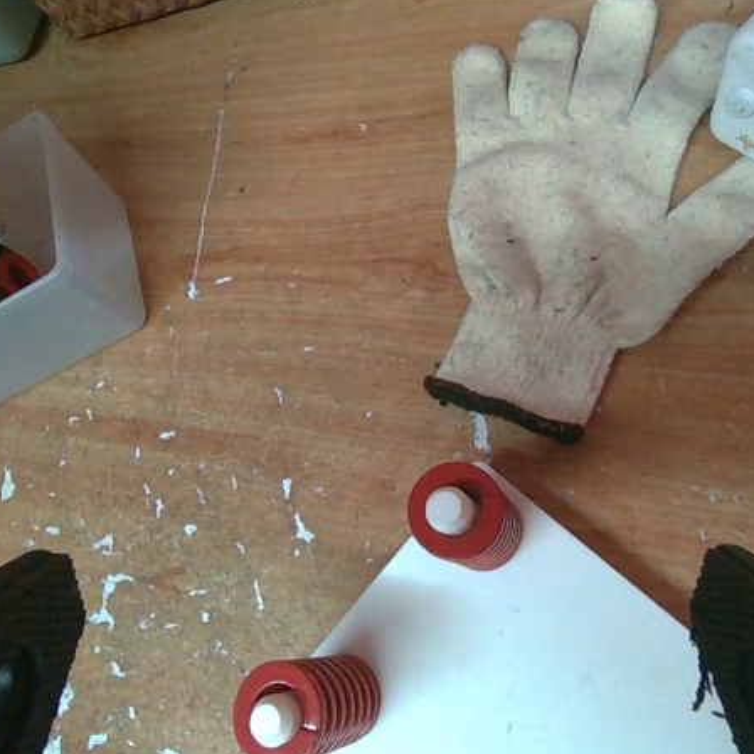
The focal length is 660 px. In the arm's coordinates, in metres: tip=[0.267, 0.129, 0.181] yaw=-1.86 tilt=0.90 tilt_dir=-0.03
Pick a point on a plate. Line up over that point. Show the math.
Plate: pixel (554, 660)
Where the gripper would land: (525, 606)
Error right in the picture ≈ 0.008 m
Error up in the picture ≈ -0.017 m
Picture right, in the arm's axes = (cos(yaw), sin(yaw)) = (cos(-1.86), sin(-1.86)) = (-0.285, -0.958)
Picture up, in the arm's axes = (-sin(yaw), cos(yaw)) = (0.958, -0.285)
Move = error right × picture right + error up × picture up = 0.008 × (-0.285, -0.958) + (-0.017) × (0.958, -0.285) = (-0.019, -0.003) m
Goal = tip + move = (0.267, 0.129) + (-0.019, -0.003) = (0.248, 0.126) m
Length of the move = √((-0.019)² + (-0.003)²) = 0.019 m
Lined up before the move (within 0.02 m)? 0.019 < 0.02, so yes
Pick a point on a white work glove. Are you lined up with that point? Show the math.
White work glove: pixel (569, 239)
Where the gripper would land: (525, 606)
Error right in the picture ≈ 0.031 m
Error up in the picture ≈ 0.146 m
Picture right, in the arm's axes = (cos(yaw), sin(yaw)) = (cos(-1.86), sin(-1.86)) = (-0.285, -0.958)
Picture up, in the arm's axes = (-sin(yaw), cos(yaw)) = (0.958, -0.285)
Move = error right × picture right + error up × picture up = 0.031 × (-0.285, -0.958) + 0.146 × (0.958, -0.285) = (0.131, -0.071) m
Goal = tip + move = (0.267, 0.129) + (0.131, -0.071) = (0.398, 0.058) m
Length of the move = √(0.131² + (-0.071)²) = 0.149 m
Lined up (within 0.02 m)? 0.149 ≥ 0.02, so no
